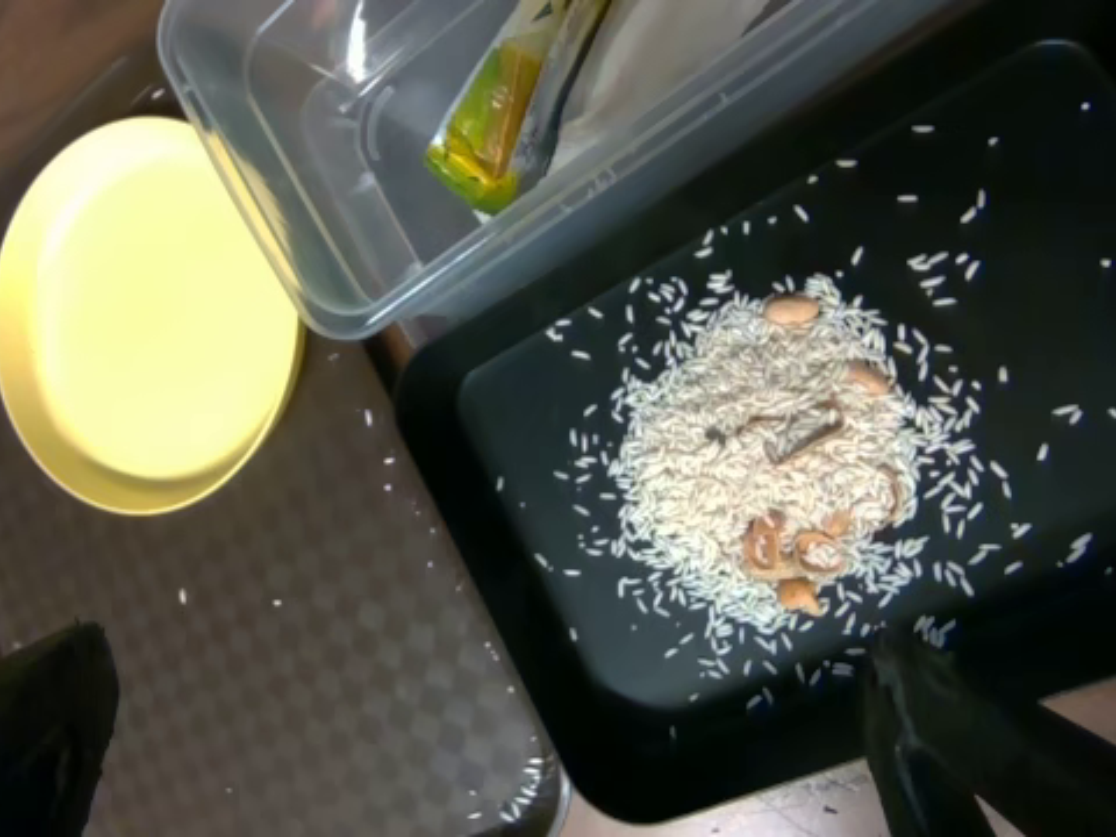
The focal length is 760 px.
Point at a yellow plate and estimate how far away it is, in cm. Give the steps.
Location: (145, 317)
Opposite edges: (44, 172), (219, 484)
Apparent size = sqrt((219 - 44)**2 + (484 - 172)**2) = 358 px
Physical size ~ 18.1 cm
Depth = focal length * physical size / apparent size = 760 * 18.1 / 358 = 38.4 cm
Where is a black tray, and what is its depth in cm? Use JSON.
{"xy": [1084, 619], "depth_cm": 23.5}
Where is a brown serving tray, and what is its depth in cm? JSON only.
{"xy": [326, 717], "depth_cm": 34.2}
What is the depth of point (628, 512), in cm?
29.1
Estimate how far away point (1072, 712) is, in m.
0.24
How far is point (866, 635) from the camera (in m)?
0.26
